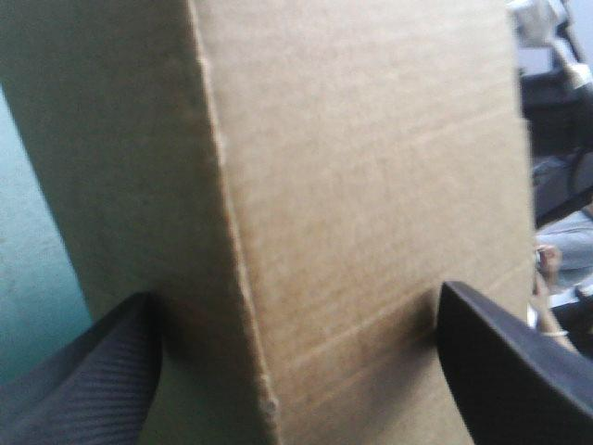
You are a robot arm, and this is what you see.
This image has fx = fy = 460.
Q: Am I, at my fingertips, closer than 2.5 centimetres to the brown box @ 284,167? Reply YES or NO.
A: NO
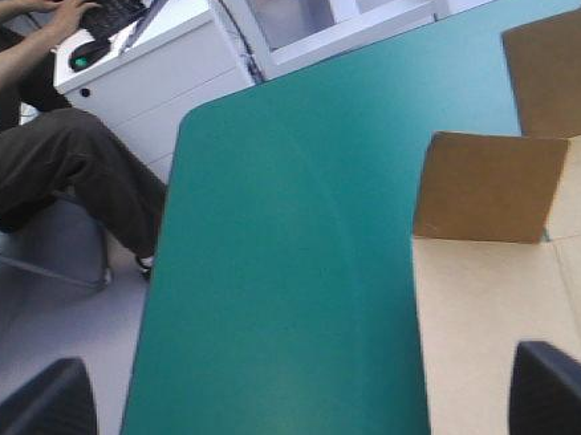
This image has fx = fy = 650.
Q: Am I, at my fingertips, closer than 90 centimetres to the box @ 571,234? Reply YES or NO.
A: YES
